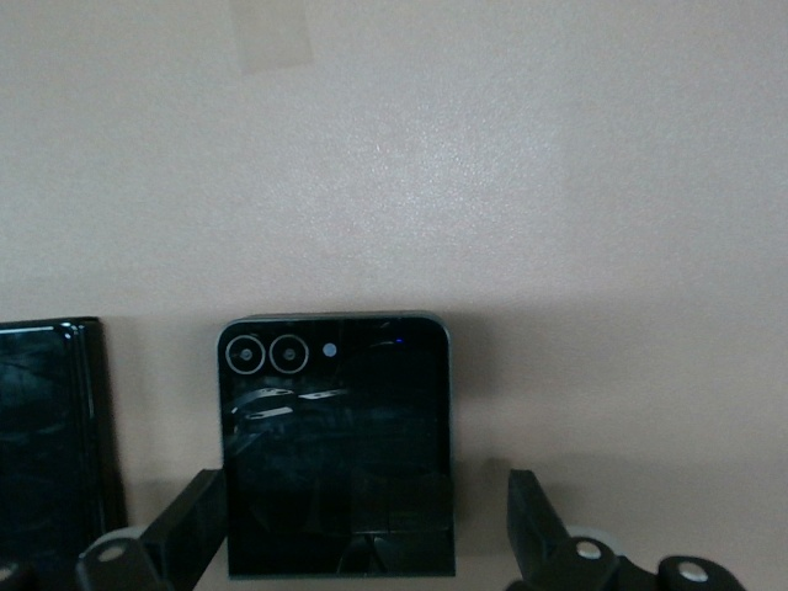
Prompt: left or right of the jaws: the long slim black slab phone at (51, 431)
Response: Left.

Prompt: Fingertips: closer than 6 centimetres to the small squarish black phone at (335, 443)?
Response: Yes.

